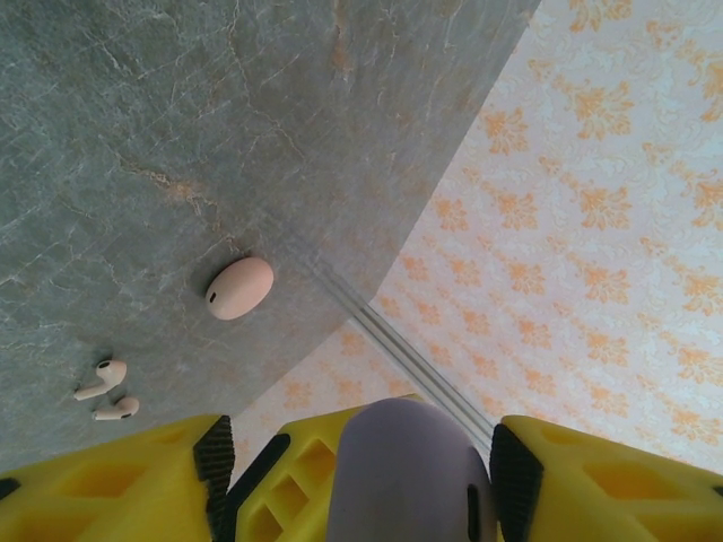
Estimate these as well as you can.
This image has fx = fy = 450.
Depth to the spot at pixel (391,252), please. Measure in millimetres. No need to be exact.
655 millimeters.

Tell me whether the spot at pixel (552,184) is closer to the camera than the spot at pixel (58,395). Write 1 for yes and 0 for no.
0

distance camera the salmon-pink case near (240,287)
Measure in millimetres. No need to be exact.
285 millimeters.

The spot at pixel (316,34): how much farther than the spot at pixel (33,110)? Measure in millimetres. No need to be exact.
66 millimeters.

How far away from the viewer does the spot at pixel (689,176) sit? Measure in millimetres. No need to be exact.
368 millimeters.

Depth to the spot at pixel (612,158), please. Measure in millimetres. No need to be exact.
402 millimeters.

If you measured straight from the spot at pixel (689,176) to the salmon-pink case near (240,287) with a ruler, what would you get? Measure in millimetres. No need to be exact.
374 millimeters.

